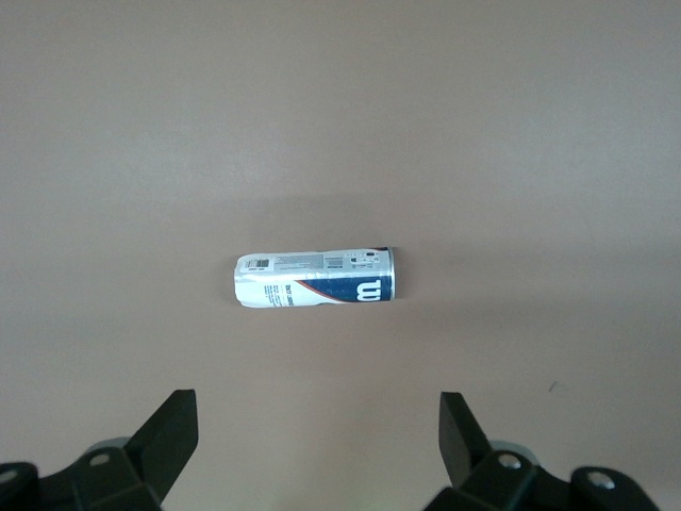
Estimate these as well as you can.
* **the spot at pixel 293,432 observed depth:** 25 inches.
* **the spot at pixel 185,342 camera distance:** 25 inches.
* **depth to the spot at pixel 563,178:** 23 inches.
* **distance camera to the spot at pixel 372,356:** 25 inches.
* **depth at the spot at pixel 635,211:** 23 inches.
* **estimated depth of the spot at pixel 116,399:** 25 inches.
